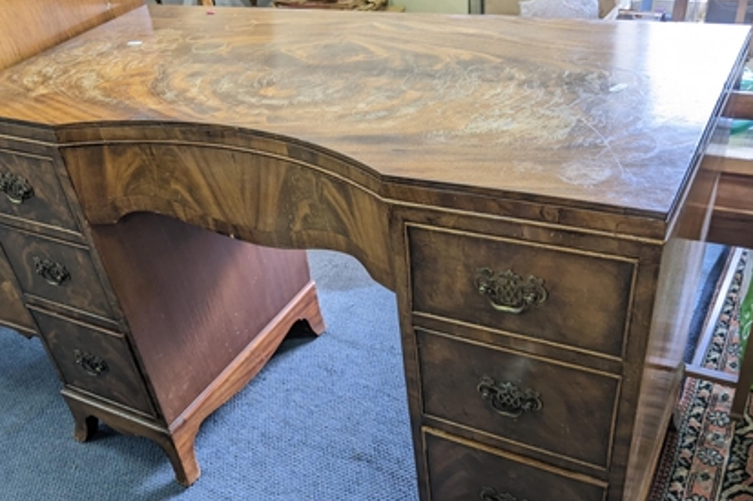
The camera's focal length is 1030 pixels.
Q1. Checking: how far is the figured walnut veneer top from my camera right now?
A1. Maybe 1.48 meters.

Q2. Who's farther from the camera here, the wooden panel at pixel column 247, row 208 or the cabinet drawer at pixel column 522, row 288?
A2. The wooden panel, it's more distant.

